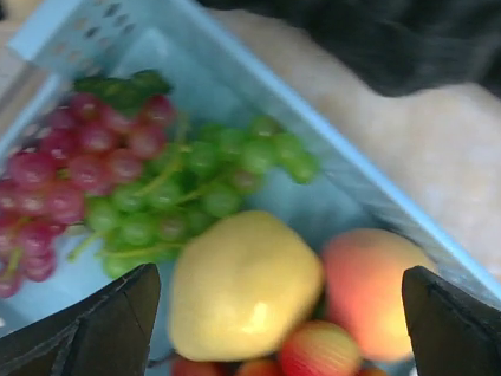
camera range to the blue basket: 227 millimetres.
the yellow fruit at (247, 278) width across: 89 millimetres.
